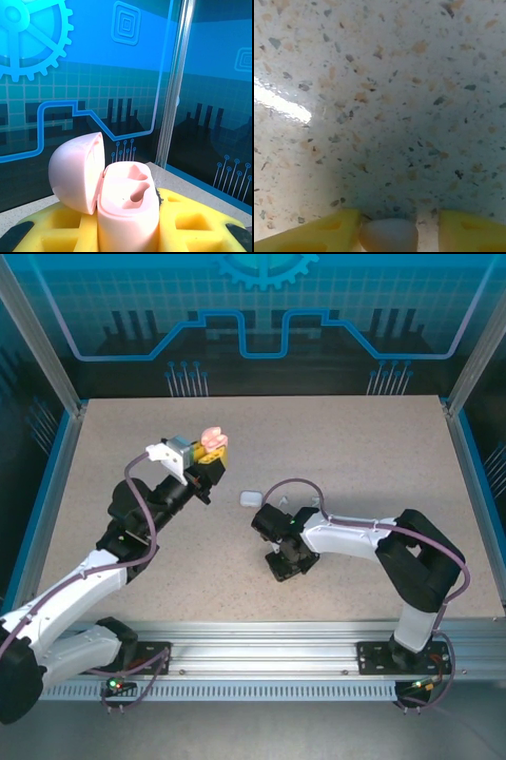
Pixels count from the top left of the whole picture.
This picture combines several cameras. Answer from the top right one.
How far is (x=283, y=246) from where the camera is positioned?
0.073 meters

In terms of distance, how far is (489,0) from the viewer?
6.7 centimetres

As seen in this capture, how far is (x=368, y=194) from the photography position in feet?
0.297

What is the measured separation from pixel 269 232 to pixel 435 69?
71 millimetres

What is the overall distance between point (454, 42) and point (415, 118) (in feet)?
0.070

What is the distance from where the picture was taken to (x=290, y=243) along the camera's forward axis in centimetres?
7.4

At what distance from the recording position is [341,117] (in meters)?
0.082

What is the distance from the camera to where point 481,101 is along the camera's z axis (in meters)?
0.076

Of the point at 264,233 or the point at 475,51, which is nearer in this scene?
the point at 475,51

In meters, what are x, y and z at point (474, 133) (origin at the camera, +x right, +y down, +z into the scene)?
(0.025, 0.002, 0.080)

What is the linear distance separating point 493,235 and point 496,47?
0.144 feet

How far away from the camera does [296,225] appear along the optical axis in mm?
97

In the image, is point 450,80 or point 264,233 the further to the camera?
point 264,233

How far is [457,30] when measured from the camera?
2.76 inches

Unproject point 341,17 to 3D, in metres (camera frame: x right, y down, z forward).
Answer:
(-0.009, -0.025, 0.071)

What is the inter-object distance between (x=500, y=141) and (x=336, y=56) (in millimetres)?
47
